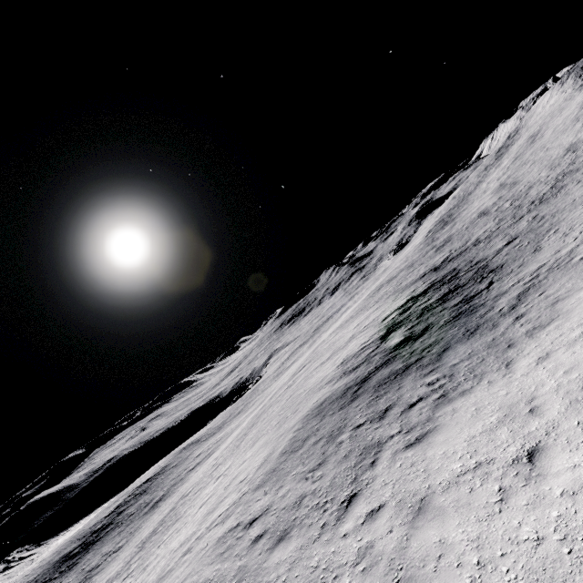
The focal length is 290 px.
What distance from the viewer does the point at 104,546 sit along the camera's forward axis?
40.3m

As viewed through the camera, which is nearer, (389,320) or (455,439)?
(455,439)

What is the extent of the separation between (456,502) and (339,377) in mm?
12874

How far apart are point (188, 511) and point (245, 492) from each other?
12.8 m

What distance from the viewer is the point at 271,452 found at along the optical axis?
47.2 ft

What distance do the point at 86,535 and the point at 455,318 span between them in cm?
6752

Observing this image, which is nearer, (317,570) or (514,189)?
(317,570)

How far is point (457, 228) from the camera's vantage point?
49906 mm

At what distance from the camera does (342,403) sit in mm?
13953

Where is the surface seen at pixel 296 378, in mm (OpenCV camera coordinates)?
(515, 8944, 29969)

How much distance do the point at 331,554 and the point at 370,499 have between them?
1.39 meters

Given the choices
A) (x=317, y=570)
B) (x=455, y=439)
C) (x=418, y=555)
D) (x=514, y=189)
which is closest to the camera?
(x=418, y=555)

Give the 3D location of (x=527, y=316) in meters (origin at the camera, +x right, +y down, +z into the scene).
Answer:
(8.66, 0.92, 10.68)

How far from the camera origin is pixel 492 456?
5.57m

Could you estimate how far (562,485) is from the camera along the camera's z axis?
415 centimetres

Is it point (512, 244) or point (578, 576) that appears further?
point (512, 244)

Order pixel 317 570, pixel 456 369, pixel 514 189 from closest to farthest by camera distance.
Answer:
pixel 317 570 → pixel 456 369 → pixel 514 189

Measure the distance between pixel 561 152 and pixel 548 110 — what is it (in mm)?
59350

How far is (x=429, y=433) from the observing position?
7.76 m

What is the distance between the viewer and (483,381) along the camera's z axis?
8578 millimetres

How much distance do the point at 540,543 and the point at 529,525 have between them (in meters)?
0.32

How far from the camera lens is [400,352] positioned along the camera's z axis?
15.5m

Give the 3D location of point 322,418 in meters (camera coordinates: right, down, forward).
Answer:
(1.47, 5.96, 13.68)
